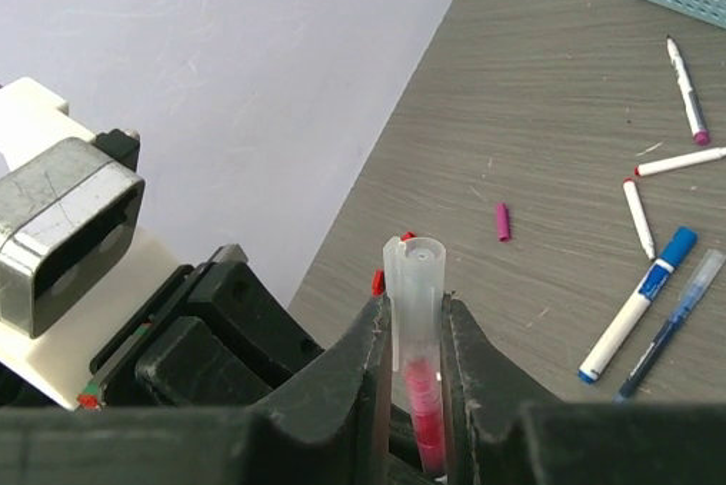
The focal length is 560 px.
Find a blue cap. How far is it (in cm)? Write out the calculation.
Location: (683, 239)
Edges: (668, 262), (691, 229)
Apparent size = √((691 − 668)² + (262 − 229)²) = 40 px
True size ≈ 3.1 cm
Depth = focal length × true size ÷ apparent size = 560 × 3.1 ÷ 40 = 43.4 cm
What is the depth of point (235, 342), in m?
0.185
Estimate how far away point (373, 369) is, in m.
0.094
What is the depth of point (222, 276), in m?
0.187
